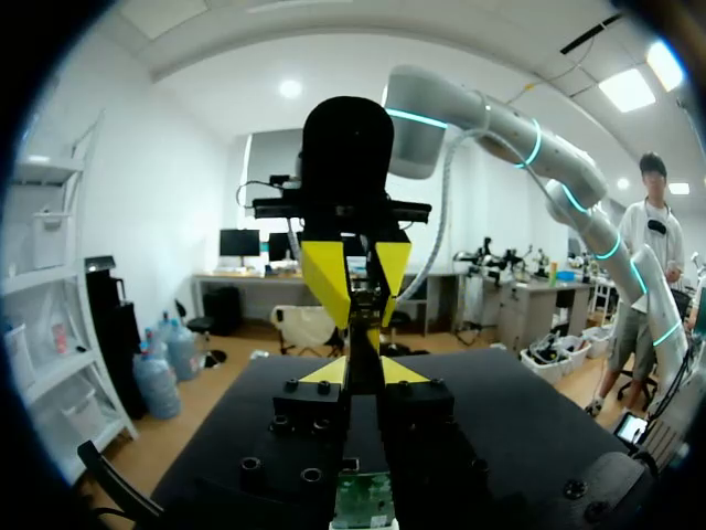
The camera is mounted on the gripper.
> How far off is the spot at pixel <236, 257> from whoever took this picture? [feet]
8.8 feet
> Can you tell how far the spot at pixel <329, 71> is from the camera? [feet]
4.9 feet
> Tell me how far into the scene the spot at pixel <436, 203> sits, measured from the camera. [feet]
8.9 feet
> Judge whether the spot at pixel <248, 201> lies more than 5.7 feet away from the camera.
yep
> Quick one: depth of the spot at pixel <535, 211>? [feet]
8.4 feet
> how far is the spot at pixel <318, 80> from the spot at pixel <436, 203> in real life
[feet]
6.4 feet
> Is the camera more than 10 feet away from the spot at pixel <174, 256>?
nope
